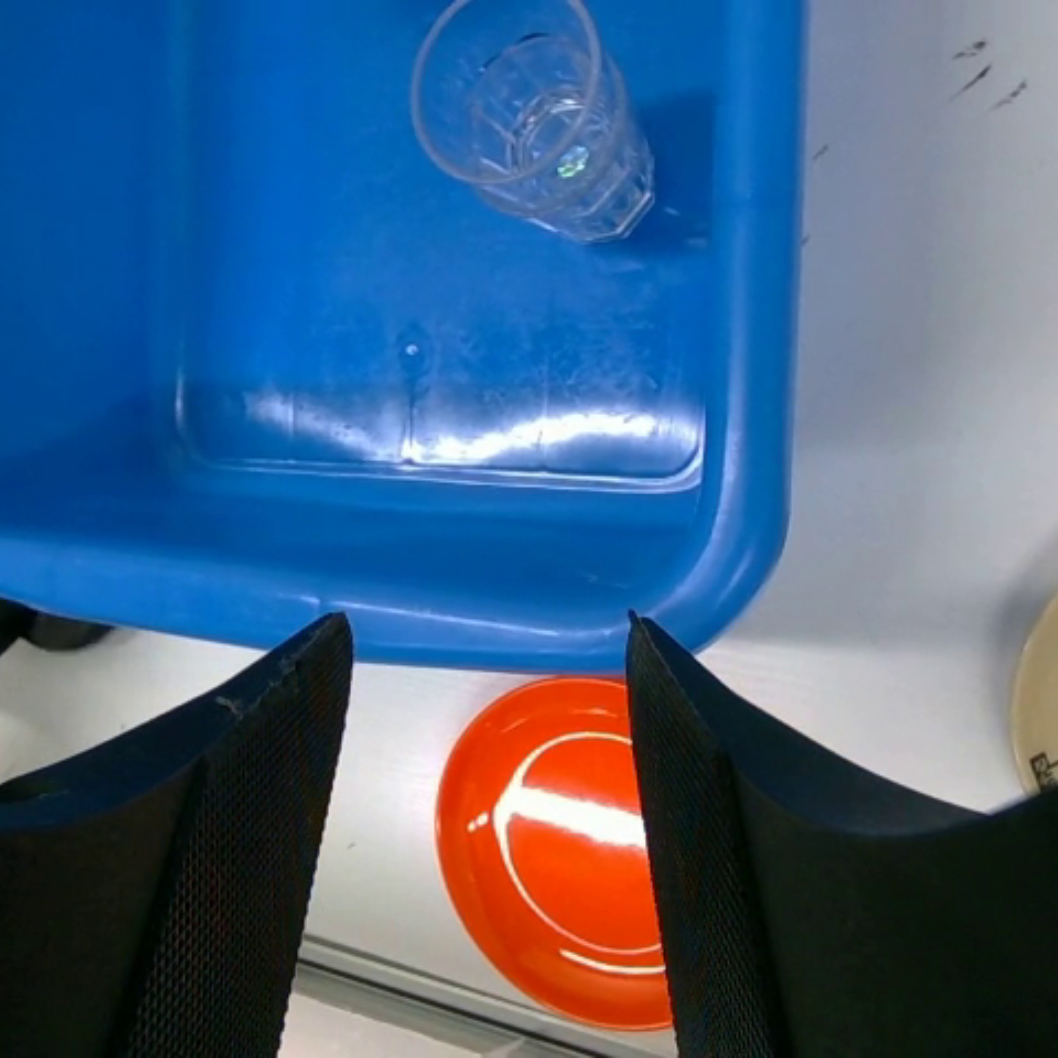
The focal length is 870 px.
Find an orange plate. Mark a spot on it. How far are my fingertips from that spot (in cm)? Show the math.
Where the fingertips would meet: at (485, 633), depth ~ 14.9 cm
Orange plate: at (541, 847), depth ~ 38.4 cm
Forward = object depth - fingertip depth = 38.4 - 14.9 = 23.5 cm
Right of the fingertips ~ 1.5 cm
Down from the fingertips ~ 12.6 cm
Distance = sqrt(forward**2 + right**2 + down**2) = sqrt(23.5**2 + 1.5**2 + 12.6**2) = 26.7 cm
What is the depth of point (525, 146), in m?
0.315
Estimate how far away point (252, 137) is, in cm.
43.9
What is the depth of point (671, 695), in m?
0.106
